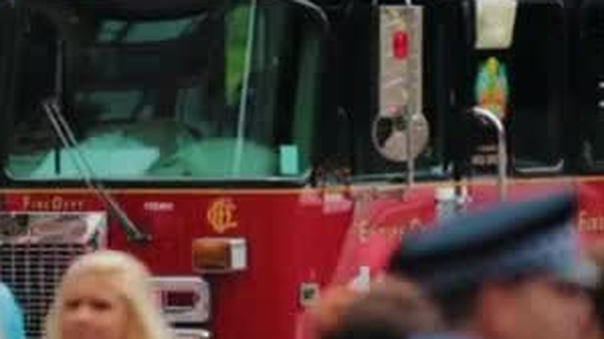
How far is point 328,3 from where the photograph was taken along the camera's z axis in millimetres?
26763

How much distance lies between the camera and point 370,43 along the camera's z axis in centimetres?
2686

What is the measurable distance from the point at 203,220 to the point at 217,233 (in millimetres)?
70

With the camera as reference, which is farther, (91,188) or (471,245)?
(91,188)

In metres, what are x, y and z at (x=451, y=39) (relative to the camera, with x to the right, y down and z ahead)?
(0.60, -0.52, 27.89)

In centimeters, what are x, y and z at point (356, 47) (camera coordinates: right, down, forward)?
(21, -47, 2680)

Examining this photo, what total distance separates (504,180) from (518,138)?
61cm

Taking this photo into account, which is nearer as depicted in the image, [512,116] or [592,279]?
[592,279]

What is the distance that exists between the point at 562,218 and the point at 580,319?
297 mm

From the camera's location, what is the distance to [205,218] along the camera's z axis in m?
26.5

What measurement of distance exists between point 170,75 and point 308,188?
38.1 inches

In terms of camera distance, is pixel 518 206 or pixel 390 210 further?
pixel 390 210

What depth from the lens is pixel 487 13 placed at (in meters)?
28.2

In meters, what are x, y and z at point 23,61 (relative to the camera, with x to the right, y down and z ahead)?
(-1.11, -0.43, 27.82)

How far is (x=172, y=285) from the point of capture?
2655cm

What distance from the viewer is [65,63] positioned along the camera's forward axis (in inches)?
1090

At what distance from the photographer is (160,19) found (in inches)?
1076

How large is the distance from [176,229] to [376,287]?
1385cm

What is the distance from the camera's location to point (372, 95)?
1056 inches

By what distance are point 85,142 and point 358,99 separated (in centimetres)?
119

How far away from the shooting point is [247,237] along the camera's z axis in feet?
86.6
